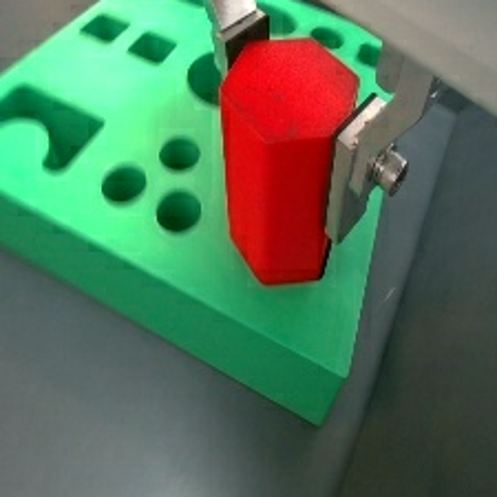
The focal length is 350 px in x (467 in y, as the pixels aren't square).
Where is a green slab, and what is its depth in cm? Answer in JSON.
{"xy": [93, 193], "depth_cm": 16.9}
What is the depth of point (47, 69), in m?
0.212
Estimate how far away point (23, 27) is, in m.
0.317
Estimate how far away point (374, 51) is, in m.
0.274
